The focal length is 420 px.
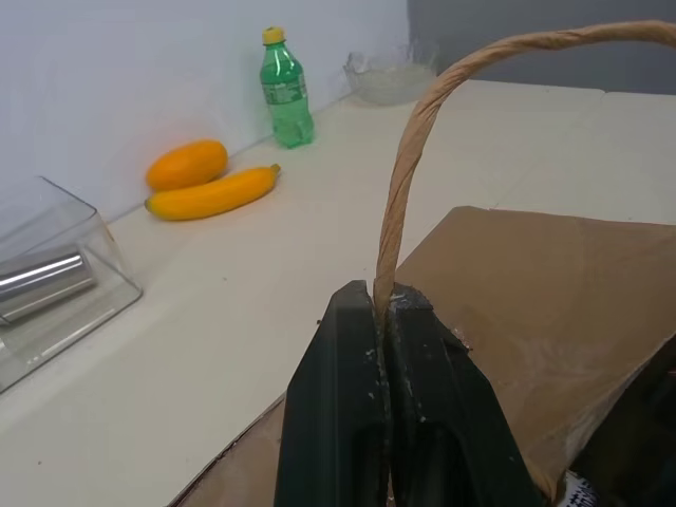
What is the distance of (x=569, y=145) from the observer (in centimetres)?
49.5

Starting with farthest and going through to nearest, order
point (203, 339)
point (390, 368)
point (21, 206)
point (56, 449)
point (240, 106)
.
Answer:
point (240, 106), point (21, 206), point (203, 339), point (56, 449), point (390, 368)

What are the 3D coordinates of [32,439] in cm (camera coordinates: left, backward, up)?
(21.6, -29.3, -13.2)

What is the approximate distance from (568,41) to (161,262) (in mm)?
434

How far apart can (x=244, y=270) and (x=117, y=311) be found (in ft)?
0.40

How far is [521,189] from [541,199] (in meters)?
0.03

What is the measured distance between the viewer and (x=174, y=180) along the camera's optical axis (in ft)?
1.76

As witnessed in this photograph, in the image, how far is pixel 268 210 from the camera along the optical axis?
1.628ft

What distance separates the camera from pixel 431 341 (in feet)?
0.23

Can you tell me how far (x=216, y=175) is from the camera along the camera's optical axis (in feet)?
1.90

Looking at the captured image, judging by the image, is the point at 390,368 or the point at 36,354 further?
the point at 36,354

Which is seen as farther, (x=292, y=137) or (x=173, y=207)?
(x=292, y=137)

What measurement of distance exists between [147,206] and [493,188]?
406 millimetres

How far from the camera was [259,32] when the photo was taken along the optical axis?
61.3cm

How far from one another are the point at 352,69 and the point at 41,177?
501 mm

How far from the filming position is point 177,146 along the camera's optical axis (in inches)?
22.47

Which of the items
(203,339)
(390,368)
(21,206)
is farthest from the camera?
(21,206)

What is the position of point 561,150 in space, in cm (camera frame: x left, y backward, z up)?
(-26.6, -49.0, 12.4)

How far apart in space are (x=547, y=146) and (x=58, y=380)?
56.1 cm

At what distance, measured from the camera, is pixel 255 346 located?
32.8 centimetres

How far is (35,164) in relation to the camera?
1.487 ft

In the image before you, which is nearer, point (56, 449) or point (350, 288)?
point (350, 288)

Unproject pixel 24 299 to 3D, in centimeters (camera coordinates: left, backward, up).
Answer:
(28.7, -38.0, -4.1)
